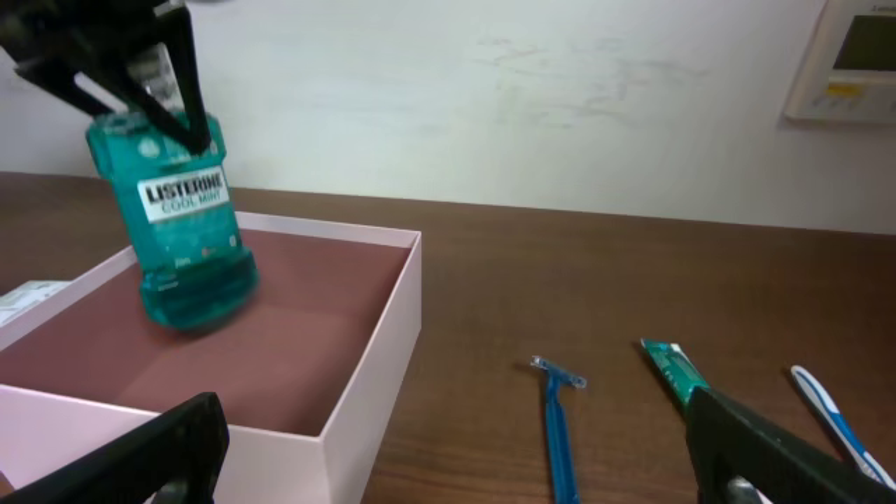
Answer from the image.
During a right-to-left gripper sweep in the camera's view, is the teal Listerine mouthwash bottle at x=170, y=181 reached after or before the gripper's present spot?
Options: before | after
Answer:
after
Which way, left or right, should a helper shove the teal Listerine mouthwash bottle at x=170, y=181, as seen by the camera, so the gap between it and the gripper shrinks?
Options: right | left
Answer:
right
